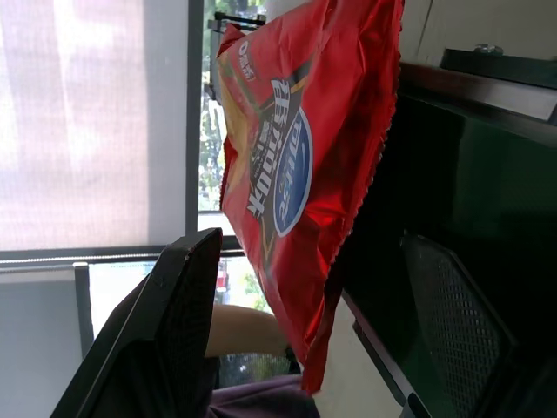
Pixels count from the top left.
Question: Camera distance of the spot at pixel (326, 192) in centimetres? Just the number.
Answer: 9.2

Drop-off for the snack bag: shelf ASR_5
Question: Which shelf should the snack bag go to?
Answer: Shelf ASR_5

Question: The spot at pixel (478, 384) and the spot at pixel (292, 270): which of them is farther from the lens?
Answer: spot at pixel (292, 270)

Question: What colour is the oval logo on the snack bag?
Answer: Blue with a pale border.

Question: Tell me which of the spot at pixel (19, 165) and the bag near (296, 166) is more distant from the lens.
Answer: spot at pixel (19, 165)

Question: Depth estimate for the spot at pixel (284, 223), please. In centimetres, please. Just the number.
Answer: 11.3

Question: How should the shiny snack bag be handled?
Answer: Grip it gently so the bag doesn't burst and the contents aren't crushed.

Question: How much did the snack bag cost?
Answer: Can't tell from the photo.

